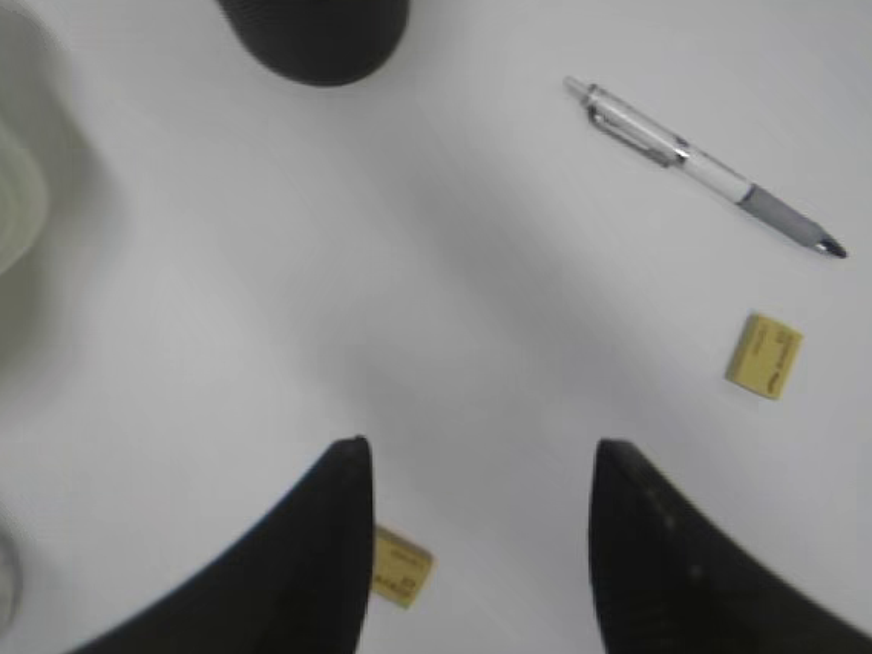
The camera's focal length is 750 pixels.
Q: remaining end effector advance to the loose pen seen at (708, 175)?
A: 9.2 in
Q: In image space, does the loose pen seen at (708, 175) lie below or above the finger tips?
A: above
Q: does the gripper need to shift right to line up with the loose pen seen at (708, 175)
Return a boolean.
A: true
